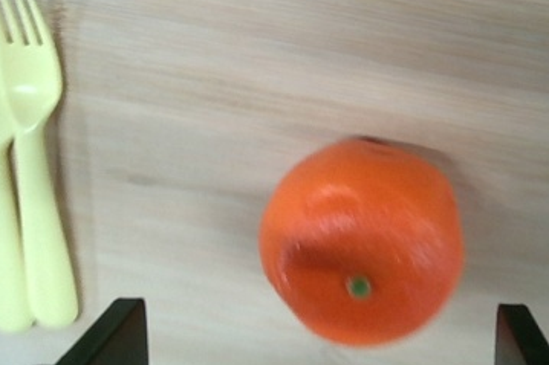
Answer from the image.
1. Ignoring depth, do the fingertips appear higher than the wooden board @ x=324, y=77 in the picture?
No.
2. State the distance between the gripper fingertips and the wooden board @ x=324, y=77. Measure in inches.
Approximately 4.1 inches.
